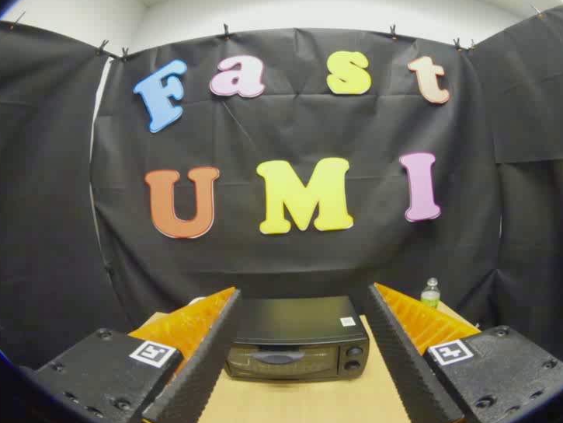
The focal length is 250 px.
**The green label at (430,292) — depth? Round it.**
62 cm

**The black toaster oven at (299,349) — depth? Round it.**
44 cm

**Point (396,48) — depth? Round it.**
85 cm

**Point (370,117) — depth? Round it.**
88 cm

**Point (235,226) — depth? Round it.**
92 cm

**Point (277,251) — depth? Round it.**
91 cm

